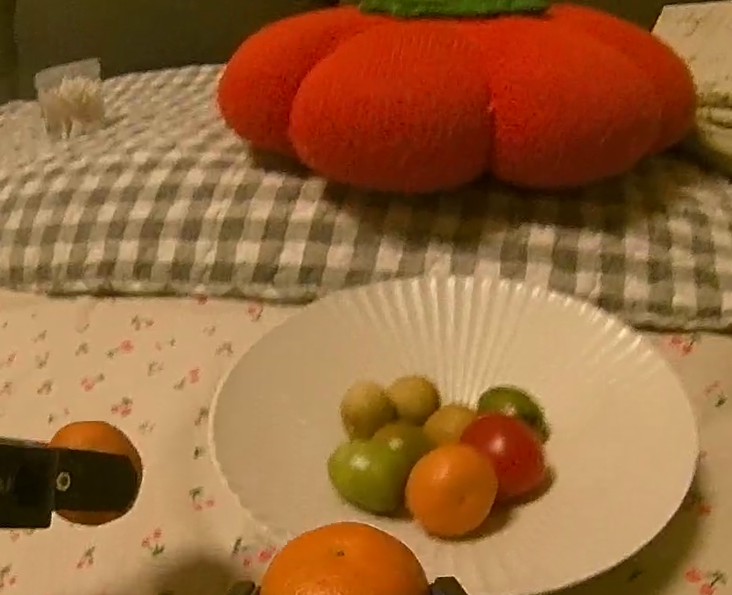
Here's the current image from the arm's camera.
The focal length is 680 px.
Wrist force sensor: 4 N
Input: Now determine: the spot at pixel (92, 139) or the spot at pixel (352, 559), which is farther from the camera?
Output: spot at pixel (92, 139)
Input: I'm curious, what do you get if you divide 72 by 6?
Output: Dividing 72 by 6 gives 12.
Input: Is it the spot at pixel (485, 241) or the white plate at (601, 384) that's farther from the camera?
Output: spot at pixel (485, 241)
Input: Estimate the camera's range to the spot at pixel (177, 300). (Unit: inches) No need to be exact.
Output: 18
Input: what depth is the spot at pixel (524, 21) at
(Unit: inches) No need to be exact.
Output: 17
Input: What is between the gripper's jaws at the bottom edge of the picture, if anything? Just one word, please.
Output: Orange
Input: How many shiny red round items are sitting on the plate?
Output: There is one shiny red round item on the plate.
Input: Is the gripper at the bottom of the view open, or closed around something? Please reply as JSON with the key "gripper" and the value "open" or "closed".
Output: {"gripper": "closed"}
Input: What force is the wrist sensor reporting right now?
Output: The wrist force sensor is reporting 4 N.
